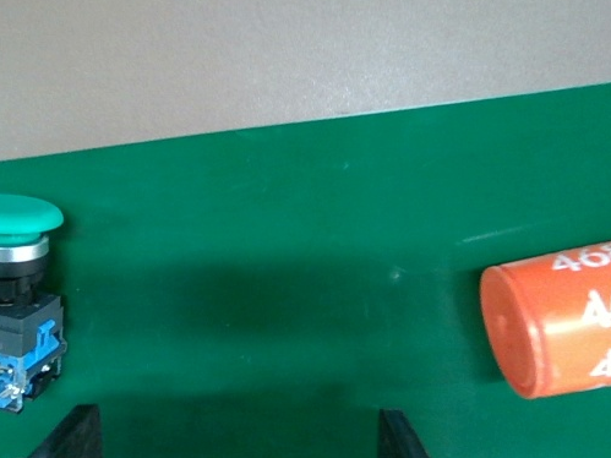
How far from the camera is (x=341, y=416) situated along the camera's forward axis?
0.616 feet

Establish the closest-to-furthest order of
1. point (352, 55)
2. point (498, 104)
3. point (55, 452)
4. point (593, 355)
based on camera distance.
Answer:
point (55, 452), point (593, 355), point (498, 104), point (352, 55)

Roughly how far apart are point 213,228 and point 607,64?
20.9cm

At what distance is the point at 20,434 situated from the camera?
7.53 inches

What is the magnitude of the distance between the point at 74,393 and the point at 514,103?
0.681ft

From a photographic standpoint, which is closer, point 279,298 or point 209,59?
point 279,298

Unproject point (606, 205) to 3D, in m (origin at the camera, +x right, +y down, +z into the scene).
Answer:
(0.110, -0.009, 0.179)

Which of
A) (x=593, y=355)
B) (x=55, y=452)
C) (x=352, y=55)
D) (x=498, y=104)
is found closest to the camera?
(x=55, y=452)

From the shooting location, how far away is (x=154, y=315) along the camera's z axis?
18.7cm

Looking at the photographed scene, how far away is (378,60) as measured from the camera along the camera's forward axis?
24.6cm

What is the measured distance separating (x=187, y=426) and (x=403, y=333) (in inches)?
3.77

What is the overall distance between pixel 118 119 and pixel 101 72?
26mm

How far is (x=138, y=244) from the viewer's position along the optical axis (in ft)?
0.605

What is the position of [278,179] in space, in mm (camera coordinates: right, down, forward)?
(-11, -19, 181)

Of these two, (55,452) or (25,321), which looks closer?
(55,452)

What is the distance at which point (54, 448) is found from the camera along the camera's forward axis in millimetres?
115

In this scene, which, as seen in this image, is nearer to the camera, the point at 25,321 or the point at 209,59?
the point at 25,321

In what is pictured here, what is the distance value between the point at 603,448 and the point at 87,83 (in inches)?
11.48

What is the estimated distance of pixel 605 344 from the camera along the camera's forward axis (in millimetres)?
155

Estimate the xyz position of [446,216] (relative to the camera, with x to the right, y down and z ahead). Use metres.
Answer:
(0.052, -0.005, 0.181)

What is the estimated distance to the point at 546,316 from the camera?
0.156m

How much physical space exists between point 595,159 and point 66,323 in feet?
0.700

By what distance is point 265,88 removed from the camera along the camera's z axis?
0.817 feet
